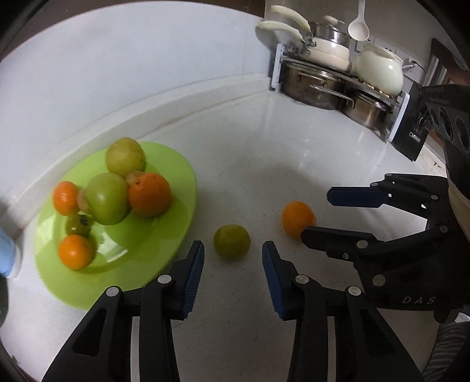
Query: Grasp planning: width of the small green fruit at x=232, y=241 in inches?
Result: Maybe 1.2 inches.
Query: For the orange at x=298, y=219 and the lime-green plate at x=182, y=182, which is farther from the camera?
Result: The lime-green plate, it's more distant.
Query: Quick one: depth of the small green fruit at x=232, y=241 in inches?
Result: Approximately 5.3 inches.
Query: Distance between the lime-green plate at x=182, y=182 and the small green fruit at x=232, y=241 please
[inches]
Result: Around 3.3 inches, point to point.
